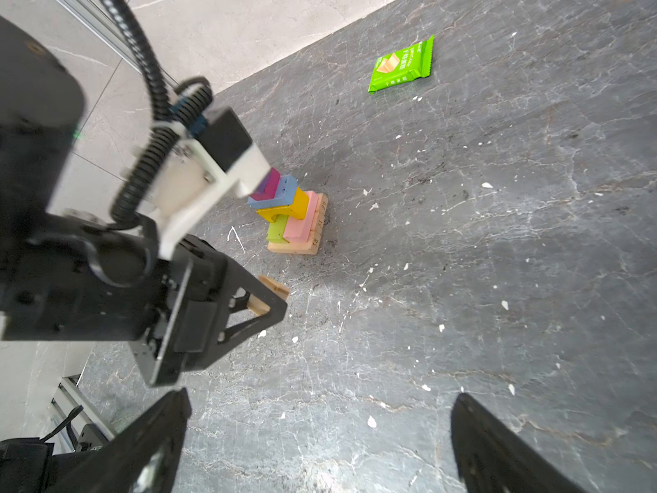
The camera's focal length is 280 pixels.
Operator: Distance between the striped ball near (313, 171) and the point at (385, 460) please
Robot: I can't see the striped ball here.
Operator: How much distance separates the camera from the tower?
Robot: 331 millimeters.
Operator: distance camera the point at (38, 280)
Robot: 116 millimeters.
